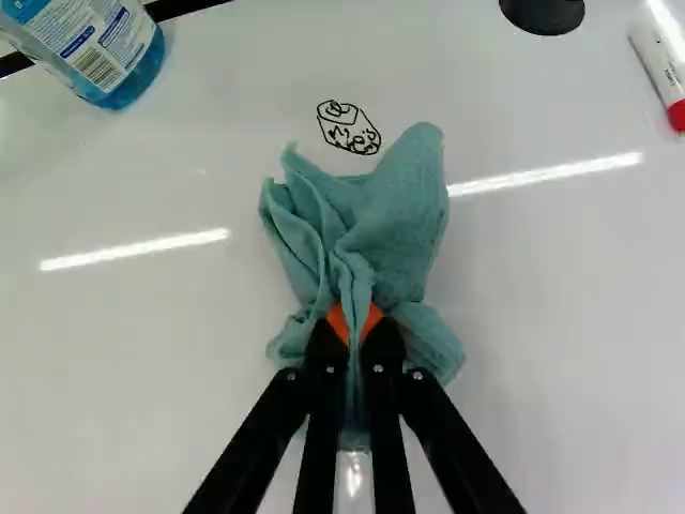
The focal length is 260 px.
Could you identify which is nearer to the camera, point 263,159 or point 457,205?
point 457,205

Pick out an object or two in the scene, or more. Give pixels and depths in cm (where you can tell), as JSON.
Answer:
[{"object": "bunched towel", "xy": [398, 220]}, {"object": "small black pen drawing", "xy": [349, 129], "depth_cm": 24.7}, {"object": "red-capped marker", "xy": [661, 66]}]

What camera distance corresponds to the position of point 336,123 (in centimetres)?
24.8

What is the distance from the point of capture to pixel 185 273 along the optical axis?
0.771 ft

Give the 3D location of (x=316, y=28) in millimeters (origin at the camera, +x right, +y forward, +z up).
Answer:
(-38, 267, 256)

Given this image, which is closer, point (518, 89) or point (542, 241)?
point (542, 241)

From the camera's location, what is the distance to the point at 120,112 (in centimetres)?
26.8

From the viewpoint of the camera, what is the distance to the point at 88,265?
9.57 inches

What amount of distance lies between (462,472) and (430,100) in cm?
28.5

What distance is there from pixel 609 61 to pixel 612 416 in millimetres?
328

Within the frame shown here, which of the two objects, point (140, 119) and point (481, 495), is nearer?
point (481, 495)

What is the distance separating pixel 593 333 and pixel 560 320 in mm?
27

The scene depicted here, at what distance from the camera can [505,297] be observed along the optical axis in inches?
8.33

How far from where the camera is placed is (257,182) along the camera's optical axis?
244 mm

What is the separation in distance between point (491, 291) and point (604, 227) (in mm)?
114

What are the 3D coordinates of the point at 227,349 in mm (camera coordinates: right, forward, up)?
(-108, 221, -71)

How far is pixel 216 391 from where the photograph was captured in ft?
0.709

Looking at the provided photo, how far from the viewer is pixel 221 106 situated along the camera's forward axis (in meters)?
0.260
